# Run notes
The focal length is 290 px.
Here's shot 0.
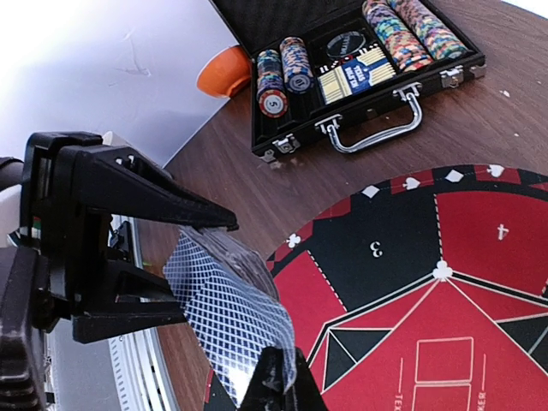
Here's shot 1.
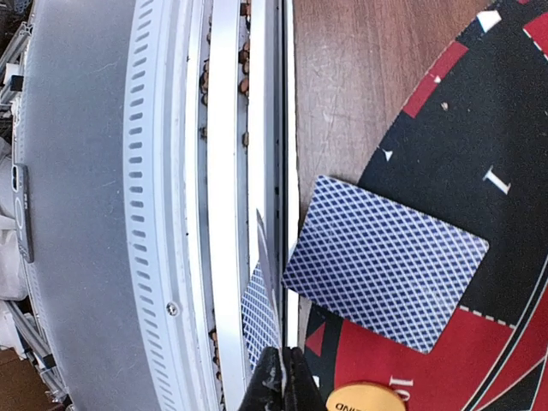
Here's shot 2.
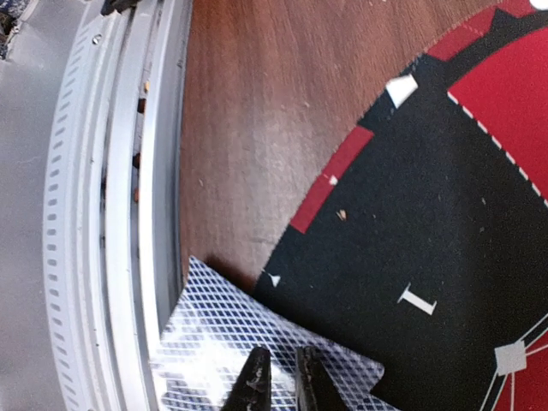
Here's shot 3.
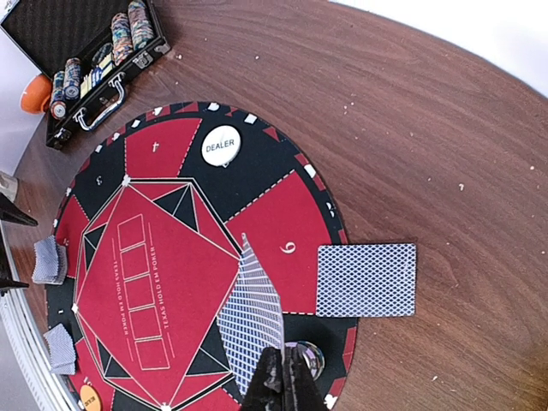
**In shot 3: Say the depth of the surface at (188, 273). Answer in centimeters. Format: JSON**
{"value_cm": 28.8}

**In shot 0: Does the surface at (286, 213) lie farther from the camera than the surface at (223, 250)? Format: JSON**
{"value": true}

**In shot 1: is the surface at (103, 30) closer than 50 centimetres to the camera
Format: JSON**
{"value": true}

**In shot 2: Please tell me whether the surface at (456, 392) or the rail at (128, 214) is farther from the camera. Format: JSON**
{"value": "rail at (128, 214)"}

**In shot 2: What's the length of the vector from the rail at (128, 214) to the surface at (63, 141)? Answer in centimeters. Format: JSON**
{"value_cm": 10.2}

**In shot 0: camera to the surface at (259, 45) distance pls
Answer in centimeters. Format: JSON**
{"value_cm": 44.3}

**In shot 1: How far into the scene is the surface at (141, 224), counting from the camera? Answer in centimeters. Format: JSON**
{"value_cm": 20.1}

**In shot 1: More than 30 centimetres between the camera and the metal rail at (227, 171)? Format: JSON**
{"value": false}

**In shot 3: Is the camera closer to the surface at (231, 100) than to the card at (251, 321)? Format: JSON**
{"value": false}

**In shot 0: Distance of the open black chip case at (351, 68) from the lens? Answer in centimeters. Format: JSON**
{"value_cm": 32.5}

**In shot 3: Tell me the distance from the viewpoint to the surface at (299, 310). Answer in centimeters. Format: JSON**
{"value_cm": 24.5}

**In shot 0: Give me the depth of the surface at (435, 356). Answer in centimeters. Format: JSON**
{"value_cm": 18.3}

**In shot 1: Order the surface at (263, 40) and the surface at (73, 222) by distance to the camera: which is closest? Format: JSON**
{"value": "surface at (263, 40)"}

